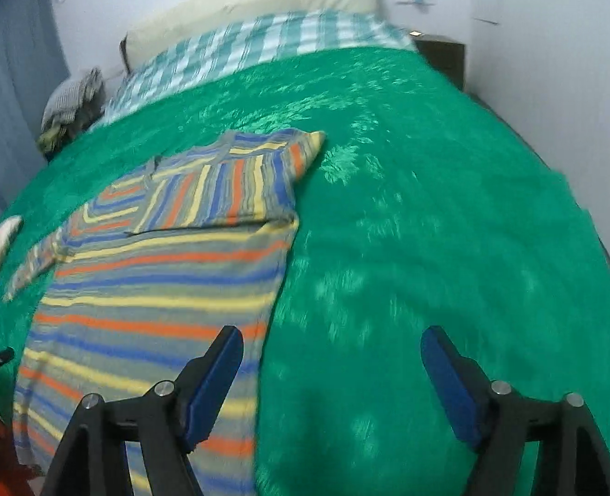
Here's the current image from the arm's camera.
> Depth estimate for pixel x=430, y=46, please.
Depth: 44.8 inches.
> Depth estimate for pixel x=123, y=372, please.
Depth: 7.6 inches.
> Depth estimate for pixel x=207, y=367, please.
Depth: 3.3 inches.
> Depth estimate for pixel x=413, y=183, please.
Depth: 10.7 inches.
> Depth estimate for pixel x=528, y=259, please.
Depth: 7.2 inches.
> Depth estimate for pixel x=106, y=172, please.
Depth: 20.1 inches.
